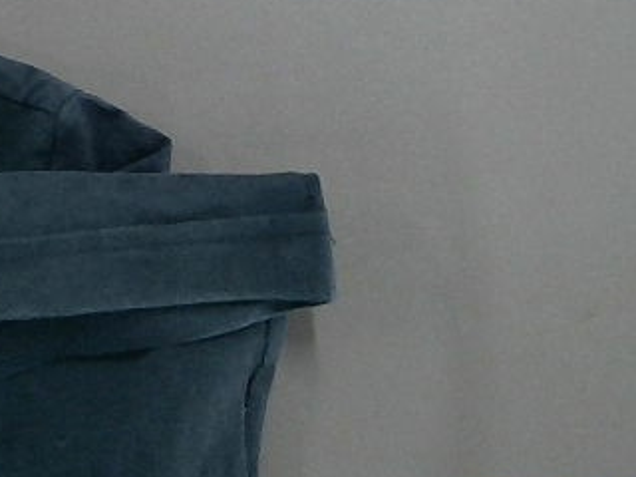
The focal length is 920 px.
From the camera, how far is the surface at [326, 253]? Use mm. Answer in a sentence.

It's about 267 millimeters away.

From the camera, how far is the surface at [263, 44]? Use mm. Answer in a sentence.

It's about 284 millimeters away.

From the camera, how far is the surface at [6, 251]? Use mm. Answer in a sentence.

It's about 256 millimeters away.

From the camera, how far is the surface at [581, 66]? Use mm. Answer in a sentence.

It's about 291 millimeters away.

